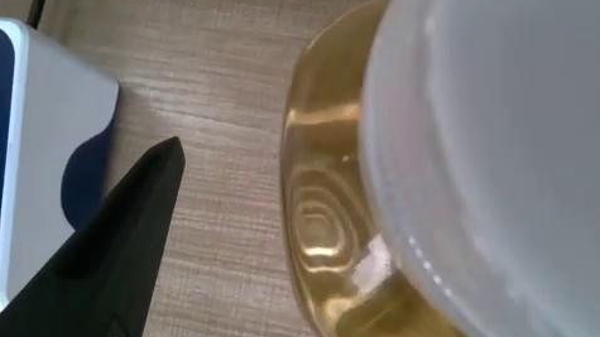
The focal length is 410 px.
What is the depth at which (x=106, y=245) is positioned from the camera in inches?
3.29

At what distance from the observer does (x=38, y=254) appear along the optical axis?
153mm

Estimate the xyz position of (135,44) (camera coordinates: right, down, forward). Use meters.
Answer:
(-0.086, -0.065, 0.218)

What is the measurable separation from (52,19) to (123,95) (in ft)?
0.20

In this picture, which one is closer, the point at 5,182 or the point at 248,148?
the point at 5,182

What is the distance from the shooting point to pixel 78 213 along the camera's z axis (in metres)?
0.17

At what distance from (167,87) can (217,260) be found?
3.61 inches

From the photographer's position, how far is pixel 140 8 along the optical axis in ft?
0.73

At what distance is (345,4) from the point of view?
0.21 metres

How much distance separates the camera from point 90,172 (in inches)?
6.99

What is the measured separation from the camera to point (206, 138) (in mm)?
207

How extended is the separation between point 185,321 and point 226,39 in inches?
5.56

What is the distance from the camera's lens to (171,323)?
0.19 m

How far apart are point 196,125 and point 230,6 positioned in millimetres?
66

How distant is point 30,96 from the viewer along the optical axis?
146mm

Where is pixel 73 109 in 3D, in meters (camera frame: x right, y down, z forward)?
(-0.089, -0.023, 0.164)

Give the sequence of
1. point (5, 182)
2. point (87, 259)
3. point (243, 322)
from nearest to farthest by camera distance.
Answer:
point (87, 259) → point (5, 182) → point (243, 322)

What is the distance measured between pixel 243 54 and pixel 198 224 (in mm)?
88

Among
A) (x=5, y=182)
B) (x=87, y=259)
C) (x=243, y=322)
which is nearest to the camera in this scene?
(x=87, y=259)

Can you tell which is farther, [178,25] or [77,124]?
[178,25]

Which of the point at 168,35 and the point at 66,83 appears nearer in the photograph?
the point at 66,83

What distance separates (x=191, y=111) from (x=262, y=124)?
3.7 centimetres

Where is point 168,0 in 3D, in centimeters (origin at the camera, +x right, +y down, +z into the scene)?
(-7.0, -8.9, 22.1)
